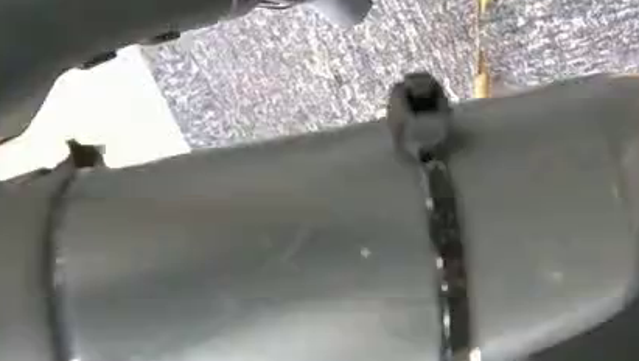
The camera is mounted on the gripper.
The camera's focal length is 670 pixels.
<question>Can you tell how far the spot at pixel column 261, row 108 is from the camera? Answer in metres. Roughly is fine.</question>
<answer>0.98</answer>
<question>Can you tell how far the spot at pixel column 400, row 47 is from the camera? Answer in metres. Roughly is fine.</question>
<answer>0.78</answer>
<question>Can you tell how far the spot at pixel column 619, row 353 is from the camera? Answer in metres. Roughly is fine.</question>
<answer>0.13</answer>
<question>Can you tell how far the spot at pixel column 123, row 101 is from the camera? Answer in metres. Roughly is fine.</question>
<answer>1.15</answer>
